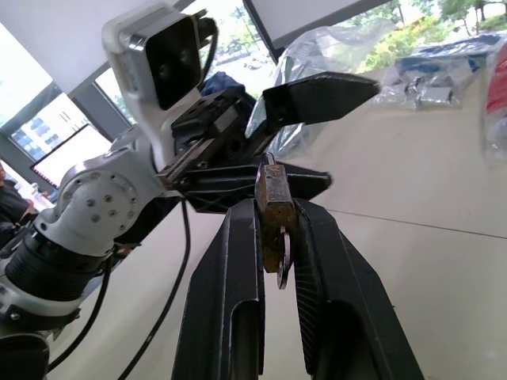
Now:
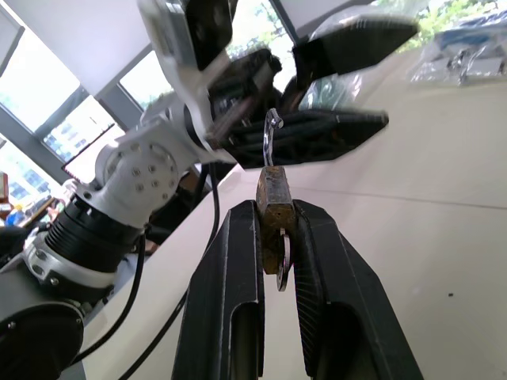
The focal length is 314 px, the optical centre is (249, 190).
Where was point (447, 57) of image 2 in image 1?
[404, 82]
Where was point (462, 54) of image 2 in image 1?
[417, 81]
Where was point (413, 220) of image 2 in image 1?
[365, 237]
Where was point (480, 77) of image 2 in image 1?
[432, 103]
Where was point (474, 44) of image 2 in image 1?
[428, 73]
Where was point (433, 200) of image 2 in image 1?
[384, 219]
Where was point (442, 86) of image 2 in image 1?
[400, 109]
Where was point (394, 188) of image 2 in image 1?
[351, 206]
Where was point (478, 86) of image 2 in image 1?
[430, 112]
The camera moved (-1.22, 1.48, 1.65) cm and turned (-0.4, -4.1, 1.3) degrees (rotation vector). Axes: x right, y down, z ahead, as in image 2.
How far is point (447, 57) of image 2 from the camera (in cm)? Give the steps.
In image 1: (404, 82)
Lens distortion: small
With the camera's turn undone = (404, 82) rotated by (0.4, 4.1, -1.3) degrees = (431, 71)
Parallax in x = 431 − 447 = -16 px
Pixels from centre = 431 − 249 = 182 px
Depth = (focal length × move right − pixels from centre × move ahead) ÷ parallax = (314 × (-1.22) − 182 × 1.65) ÷ (-16) = (-383.08 − 300.3) ÷ (-16) = -683.38 ÷ (-16) = 42.7 cm
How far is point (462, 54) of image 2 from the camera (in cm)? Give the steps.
In image 1: (417, 81)
Lens distortion: small
With the camera's turn undone = (417, 81) rotated by (0.4, 4.1, -1.3) degrees = (445, 70)
Parallax in x = 445 − 462 = -17 px
Pixels from centre = 445 − 249 = 196 px
Depth = (focal length × move right − pixels from centre × move ahead) ÷ parallax = (314 × (-1.22) − 196 × 1.65) ÷ (-17) = (-383.08 − 323.4) ÷ (-17) = -706.48 ÷ (-17) = 41.6 cm
